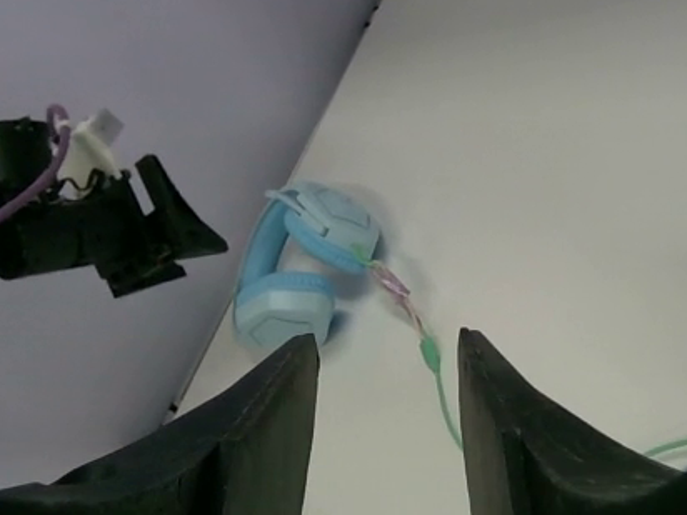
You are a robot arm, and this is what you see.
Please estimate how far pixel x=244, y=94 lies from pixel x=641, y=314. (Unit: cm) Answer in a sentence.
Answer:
I get 62.2 cm.
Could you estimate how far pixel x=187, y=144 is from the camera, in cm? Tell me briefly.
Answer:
Somewhere near 85.9 cm.
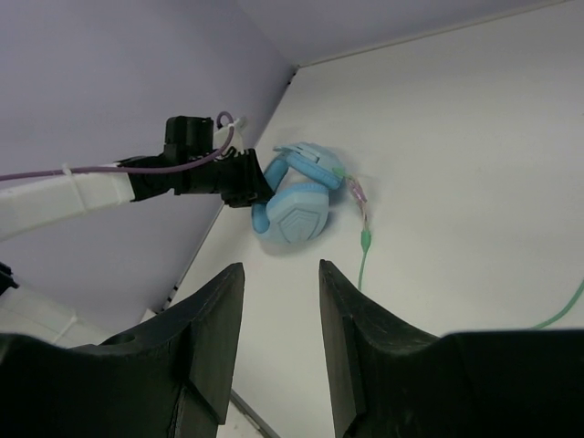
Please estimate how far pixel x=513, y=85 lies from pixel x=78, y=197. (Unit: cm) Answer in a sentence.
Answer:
I get 59.2 cm.
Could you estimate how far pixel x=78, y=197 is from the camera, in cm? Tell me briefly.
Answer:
Somewhere near 45.6 cm.
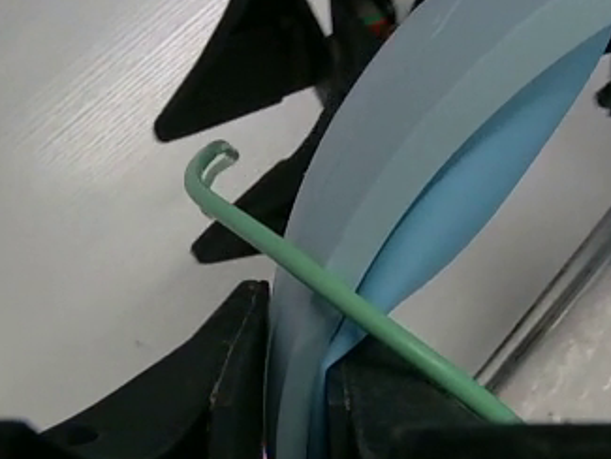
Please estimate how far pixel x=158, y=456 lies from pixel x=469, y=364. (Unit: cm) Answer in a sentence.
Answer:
I get 49.4 cm.
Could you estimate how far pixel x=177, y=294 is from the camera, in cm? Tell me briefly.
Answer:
Somewhere near 49.8 cm.
